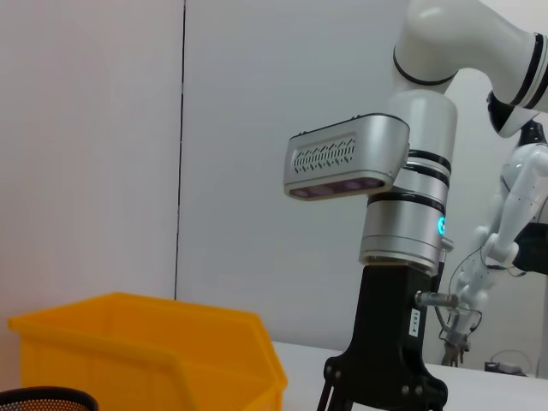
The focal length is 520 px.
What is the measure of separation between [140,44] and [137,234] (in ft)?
0.898

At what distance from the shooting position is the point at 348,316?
818 millimetres

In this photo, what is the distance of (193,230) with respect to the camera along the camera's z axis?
884 mm

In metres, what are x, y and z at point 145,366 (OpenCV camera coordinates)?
(-0.094, 0.122, 0.403)

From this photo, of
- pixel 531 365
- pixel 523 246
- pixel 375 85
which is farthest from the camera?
pixel 531 365

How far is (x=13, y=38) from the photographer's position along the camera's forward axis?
523mm

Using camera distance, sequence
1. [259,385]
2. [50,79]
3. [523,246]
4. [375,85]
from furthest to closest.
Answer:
[523,246]
[375,85]
[50,79]
[259,385]

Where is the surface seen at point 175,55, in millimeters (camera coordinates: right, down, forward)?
(-152, -250, 857)

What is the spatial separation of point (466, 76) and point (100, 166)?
225.8 cm

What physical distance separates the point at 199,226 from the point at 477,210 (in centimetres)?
201.4

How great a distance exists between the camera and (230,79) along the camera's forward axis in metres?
0.863

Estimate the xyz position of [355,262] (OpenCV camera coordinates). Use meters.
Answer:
(0.136, 0.086, 0.814)

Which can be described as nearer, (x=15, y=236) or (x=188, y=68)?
(x=15, y=236)

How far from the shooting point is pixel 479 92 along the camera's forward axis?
8.241ft

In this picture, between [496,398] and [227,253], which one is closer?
[496,398]

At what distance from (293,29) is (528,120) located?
4.679ft

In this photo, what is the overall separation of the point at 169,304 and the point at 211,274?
330 mm

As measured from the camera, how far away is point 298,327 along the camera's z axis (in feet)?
2.750

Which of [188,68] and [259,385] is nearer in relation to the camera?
[259,385]

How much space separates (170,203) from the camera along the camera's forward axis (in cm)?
87.2

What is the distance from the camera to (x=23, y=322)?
453 mm

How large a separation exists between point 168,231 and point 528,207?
134.6cm

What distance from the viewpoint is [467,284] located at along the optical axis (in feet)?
6.138
